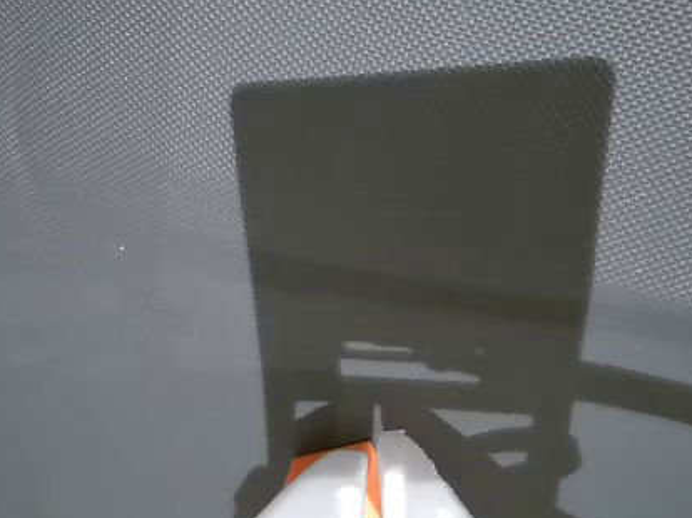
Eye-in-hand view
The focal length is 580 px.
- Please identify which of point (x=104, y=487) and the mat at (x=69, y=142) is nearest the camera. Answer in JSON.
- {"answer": "mat at (x=69, y=142)"}
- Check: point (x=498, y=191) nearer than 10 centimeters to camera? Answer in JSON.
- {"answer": true}
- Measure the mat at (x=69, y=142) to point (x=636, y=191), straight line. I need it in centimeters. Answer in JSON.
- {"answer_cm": 9.0}
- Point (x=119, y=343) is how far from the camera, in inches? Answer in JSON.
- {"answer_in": 4.5}
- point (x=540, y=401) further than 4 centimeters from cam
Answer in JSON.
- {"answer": true}
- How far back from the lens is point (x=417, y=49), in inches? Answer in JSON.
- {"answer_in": 3.1}
